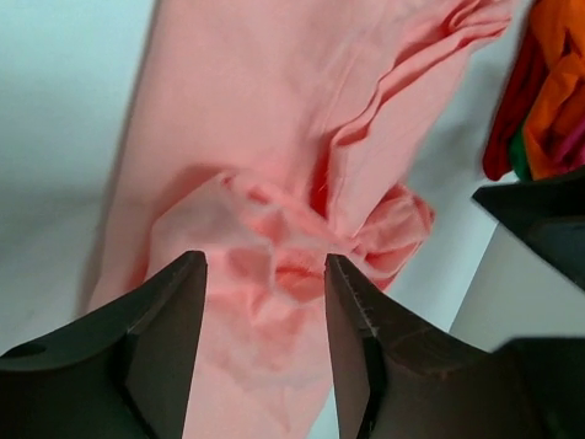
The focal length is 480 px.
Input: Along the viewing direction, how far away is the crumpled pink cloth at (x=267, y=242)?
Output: about 19.6cm
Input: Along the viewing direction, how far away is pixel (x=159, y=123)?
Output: about 16.3cm
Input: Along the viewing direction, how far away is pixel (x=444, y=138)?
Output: about 39.0cm
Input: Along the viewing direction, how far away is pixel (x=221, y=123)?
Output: about 18.1cm
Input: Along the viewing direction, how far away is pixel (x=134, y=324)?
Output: about 8.9cm
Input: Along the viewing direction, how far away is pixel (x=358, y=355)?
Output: about 8.7cm
